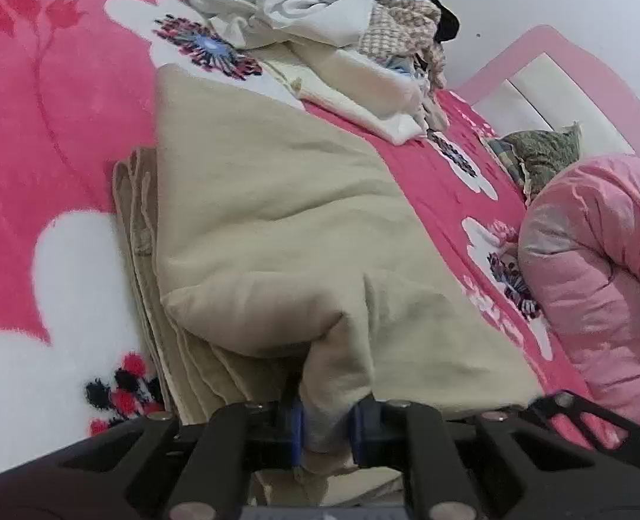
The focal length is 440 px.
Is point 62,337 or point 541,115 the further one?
point 541,115

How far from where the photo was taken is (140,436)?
0.261 feet

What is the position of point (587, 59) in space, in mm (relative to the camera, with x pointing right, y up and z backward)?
(987, 762, -1297)

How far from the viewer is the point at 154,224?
0.623ft

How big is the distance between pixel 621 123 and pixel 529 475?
1.65m

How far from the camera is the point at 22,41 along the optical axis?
0.22 meters

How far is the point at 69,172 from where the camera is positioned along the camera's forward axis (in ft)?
0.64

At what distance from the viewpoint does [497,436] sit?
8.0 cm

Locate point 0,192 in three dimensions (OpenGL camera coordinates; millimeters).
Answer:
(-144, 33, -160)

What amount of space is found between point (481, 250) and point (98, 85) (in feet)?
1.65

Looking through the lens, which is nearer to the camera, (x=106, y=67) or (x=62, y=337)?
(x=62, y=337)

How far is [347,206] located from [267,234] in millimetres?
73

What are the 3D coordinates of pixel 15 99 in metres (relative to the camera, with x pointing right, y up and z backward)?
(-0.173, 0.094, -0.194)

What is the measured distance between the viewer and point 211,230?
174 mm

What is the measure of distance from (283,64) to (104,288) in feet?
1.28

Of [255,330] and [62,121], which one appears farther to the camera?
[62,121]

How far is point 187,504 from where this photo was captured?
0.197 feet

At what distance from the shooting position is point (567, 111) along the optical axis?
1.33m

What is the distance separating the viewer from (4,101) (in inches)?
7.36

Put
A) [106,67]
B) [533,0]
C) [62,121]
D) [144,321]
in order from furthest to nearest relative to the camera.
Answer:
1. [533,0]
2. [106,67]
3. [62,121]
4. [144,321]

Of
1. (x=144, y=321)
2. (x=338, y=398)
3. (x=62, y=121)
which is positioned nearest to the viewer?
(x=338, y=398)

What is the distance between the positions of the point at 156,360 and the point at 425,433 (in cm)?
11.8

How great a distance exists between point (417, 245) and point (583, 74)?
1.52m
